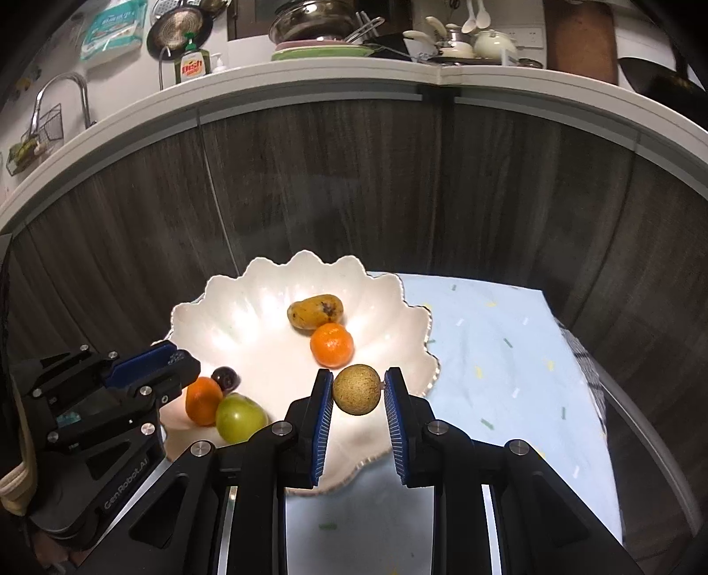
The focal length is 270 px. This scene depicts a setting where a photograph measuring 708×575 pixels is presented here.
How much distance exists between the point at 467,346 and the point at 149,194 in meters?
0.503

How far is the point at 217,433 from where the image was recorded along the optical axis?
21.3 cm

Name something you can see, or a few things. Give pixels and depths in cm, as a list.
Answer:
- orange (332, 345): 26.7 cm
- green fruit (239, 418): 19.4 cm
- mango (315, 311): 28.4 cm
- tangerine (203, 400): 20.4 cm
- round tan fruit (356, 389): 10.5 cm

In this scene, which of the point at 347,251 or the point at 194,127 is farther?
the point at 347,251

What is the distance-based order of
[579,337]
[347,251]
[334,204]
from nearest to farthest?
[579,337]
[334,204]
[347,251]

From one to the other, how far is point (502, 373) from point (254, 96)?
500mm

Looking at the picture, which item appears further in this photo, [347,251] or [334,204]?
[347,251]

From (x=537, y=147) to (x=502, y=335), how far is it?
285mm

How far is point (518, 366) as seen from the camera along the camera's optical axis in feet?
0.883

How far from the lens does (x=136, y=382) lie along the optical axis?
105 millimetres

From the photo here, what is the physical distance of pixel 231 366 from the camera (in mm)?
284

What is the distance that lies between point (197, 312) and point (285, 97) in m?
0.337

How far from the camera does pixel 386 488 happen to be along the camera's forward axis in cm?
19.1

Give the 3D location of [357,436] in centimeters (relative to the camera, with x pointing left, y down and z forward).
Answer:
(0.1, 11.3, 21.6)

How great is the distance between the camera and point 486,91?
31.3cm

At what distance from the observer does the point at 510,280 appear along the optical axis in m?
0.443

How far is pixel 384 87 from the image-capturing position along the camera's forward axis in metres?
0.363

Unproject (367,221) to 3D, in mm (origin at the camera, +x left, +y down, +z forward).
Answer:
(-19, -167, 525)
